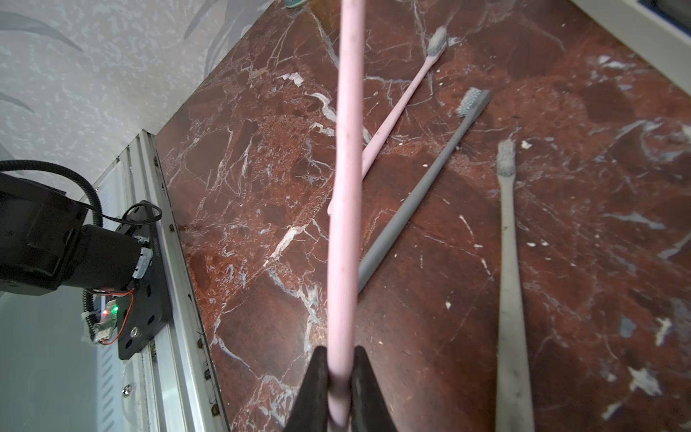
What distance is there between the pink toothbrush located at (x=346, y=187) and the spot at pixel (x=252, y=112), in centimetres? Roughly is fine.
approx 31 cm
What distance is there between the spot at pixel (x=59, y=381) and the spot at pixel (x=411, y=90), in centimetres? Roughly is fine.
approx 51 cm
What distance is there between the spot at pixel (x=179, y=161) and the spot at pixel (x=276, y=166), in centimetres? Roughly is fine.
approx 21 cm
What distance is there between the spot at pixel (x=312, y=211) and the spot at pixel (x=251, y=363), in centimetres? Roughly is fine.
approx 13 cm
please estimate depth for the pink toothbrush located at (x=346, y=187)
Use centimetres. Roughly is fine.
The depth is 7 cm.
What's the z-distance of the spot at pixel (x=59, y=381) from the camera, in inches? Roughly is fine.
12 in.
